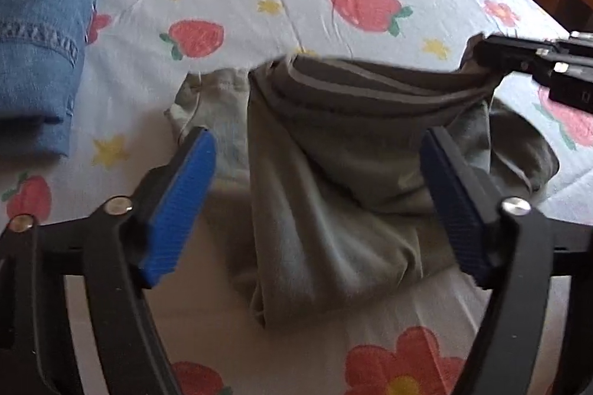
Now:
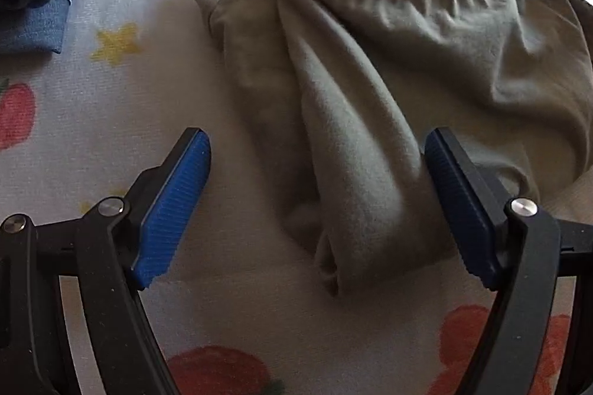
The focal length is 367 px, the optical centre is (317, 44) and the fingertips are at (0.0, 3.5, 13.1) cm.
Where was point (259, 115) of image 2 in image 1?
[212, 211]
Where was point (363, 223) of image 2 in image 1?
[288, 279]
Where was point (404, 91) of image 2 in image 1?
[327, 188]
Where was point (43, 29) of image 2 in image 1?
[54, 139]
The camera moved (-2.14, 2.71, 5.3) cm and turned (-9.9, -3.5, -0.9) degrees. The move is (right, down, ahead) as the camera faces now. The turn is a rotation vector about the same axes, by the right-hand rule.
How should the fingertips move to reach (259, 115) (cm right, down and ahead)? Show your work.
In image 1: (212, 211)
Lens distortion: too large to triangulate
Depth ≈ 11.6 cm
Right of the camera = (x - centre x) × depth / focal length = (259 - 317) × 11.6 / 367 = -1.8 cm
Down from the camera = (y - centre y) × depth / focal length = (115 - 44) × 11.6 / 367 = 2.2 cm
From the fingertips = (right, down, depth) - fingertips = (-1.8, 2.2, 11.6) - (0.0, 3.5, 13.1) = (-1.8, -1.3, -1.5) cm
Between the fingers? maybe
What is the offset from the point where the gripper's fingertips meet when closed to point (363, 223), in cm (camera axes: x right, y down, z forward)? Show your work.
In image 1: (288, 279)
Lens distortion: too large to triangulate
Depth ≈ 8.6 cm
Right of the camera ≈ 1.2 cm
Down from the camera ≈ 4.6 cm
From the fingertips = (right, down, depth) - fingertips = (1.2, 4.6, 8.6) - (0.0, 3.5, 13.1) = (1.2, 1.1, -4.5) cm
Between the fingers? maybe
